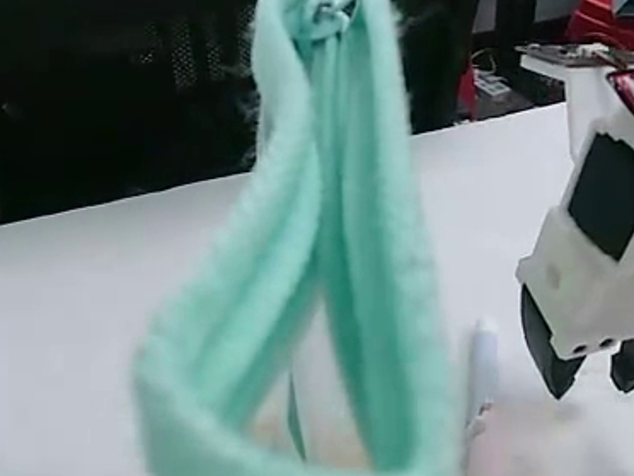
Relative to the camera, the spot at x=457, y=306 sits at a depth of 16.1 inches.
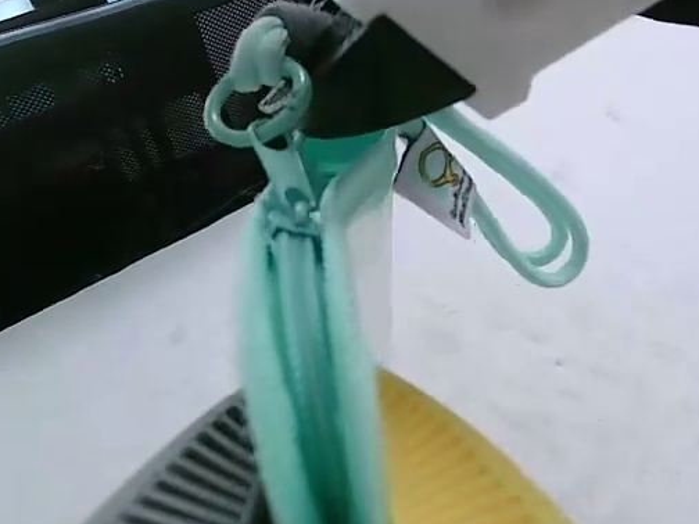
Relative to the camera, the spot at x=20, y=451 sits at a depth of 15.1 inches.
